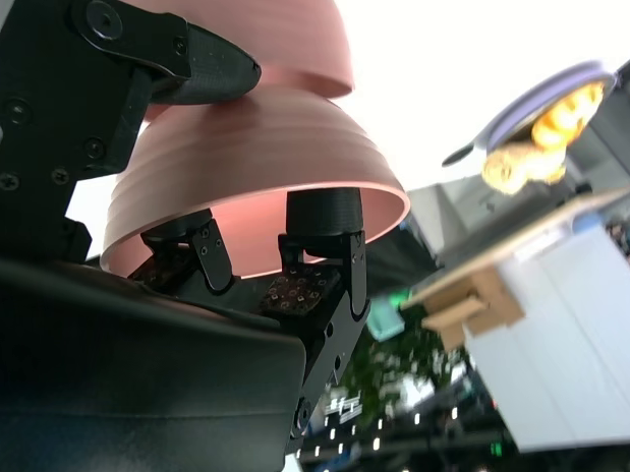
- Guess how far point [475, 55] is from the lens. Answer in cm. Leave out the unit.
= 40.8
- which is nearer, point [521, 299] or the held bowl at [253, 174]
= held bowl at [253, 174]
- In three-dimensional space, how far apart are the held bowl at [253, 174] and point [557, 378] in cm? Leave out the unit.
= 245.2
